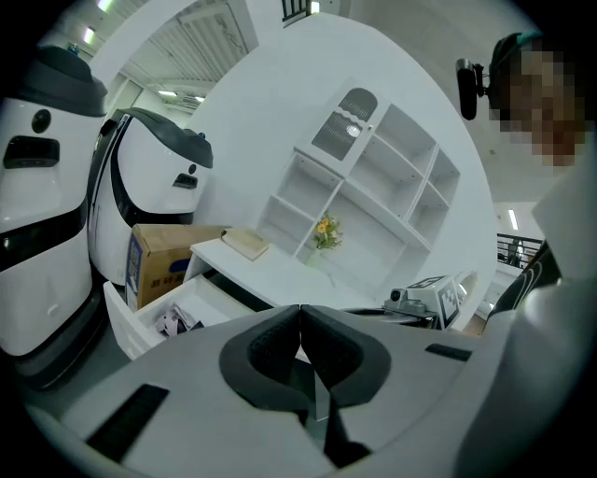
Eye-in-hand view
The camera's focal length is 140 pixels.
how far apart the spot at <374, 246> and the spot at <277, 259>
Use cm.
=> around 71.5 centimeters
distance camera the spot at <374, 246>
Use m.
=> around 0.960 meters
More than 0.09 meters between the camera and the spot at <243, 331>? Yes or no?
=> no
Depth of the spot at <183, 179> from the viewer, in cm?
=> around 55.7 centimeters
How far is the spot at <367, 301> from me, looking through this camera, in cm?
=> around 89.4 centimeters
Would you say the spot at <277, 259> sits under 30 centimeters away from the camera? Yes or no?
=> no
